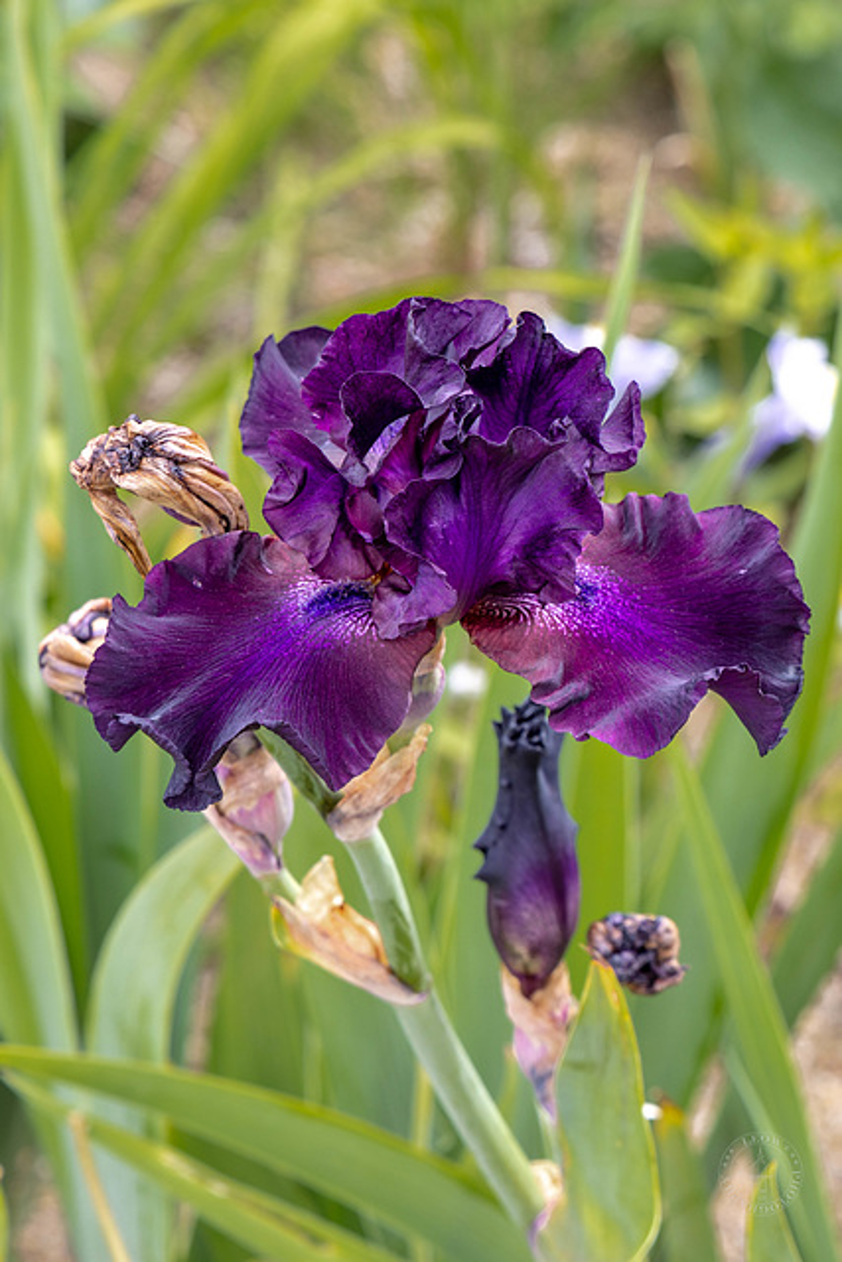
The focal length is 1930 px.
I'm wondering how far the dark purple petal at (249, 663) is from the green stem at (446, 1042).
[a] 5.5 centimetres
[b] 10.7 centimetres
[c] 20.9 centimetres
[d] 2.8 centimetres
b
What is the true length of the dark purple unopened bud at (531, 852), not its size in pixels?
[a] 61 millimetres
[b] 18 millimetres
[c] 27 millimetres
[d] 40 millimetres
a
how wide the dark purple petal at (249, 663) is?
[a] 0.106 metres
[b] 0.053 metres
b
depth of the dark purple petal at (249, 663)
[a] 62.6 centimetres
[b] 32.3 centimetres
b
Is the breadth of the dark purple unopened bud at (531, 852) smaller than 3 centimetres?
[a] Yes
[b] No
a
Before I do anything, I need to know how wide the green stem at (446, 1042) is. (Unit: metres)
0.009 metres.
